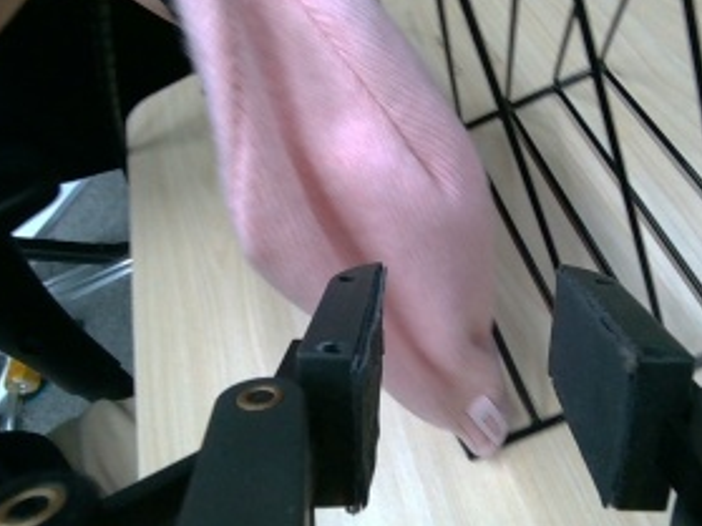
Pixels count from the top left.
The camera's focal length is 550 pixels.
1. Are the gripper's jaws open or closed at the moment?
The gripper is open.
2. What's the distance to the point at <454, 283> from the camera position?
16.2 cm
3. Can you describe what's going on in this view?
A soft, ribbed piece of fabric hangs down over a light wooden tabletop, with a small pale tag at its lower end. A black wire frame sits on the table beside it, and two dark gripper jaws reach in from the bottom of the view. Part of a grey floor shows to the left, past the table's edge.
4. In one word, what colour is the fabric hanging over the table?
Pink
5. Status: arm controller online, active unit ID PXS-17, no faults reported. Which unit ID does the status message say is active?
The active unit ID is PXS-17.
